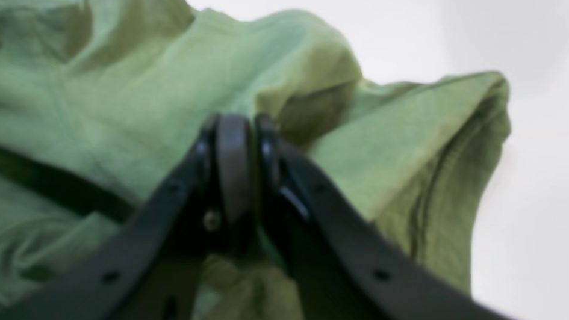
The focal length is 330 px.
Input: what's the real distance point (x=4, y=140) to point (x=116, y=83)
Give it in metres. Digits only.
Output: 0.057
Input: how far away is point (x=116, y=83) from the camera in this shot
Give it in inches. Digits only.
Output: 6.1
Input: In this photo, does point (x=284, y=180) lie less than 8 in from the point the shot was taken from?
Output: Yep
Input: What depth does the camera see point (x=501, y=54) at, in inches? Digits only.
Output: 9.0
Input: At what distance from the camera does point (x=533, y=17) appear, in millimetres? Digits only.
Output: 241
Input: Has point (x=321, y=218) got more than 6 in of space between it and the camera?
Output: Nope
